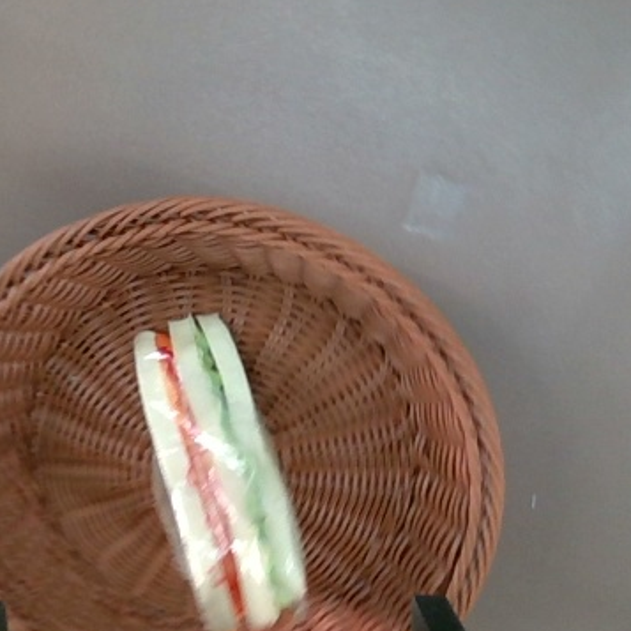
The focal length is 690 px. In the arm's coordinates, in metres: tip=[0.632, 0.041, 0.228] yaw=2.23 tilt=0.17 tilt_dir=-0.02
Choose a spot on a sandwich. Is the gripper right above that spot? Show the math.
Sandwich: at (214, 472)
Spot straight below the gripper: (272, 340)
Offset right in the image ≈ -0.020 m
Offset up in the image ≈ -0.041 m
Image right, in the arm's axes = (cos(yaw), sin(yaw)) = (cos(2.23), sin(2.23)) = (-0.612, 0.790)
Image up, in the arm's axes = (-sin(yaw), cos(yaw)) = (-0.790, -0.612)
Move = offset right · image right + offset up · image up = -0.020 · (-0.612, 0.790) + (-0.041) · (-0.790, -0.612) = (0.045, 0.009) m
Goal = tip + move = (0.632, 0.041) + (0.045, 0.009) = (0.677, 0.050) m
Distance to move = √(0.045² + 0.009²) = 0.046 m
Lined up (within 0.02 m)? 0.046 ≥ 0.02, so no
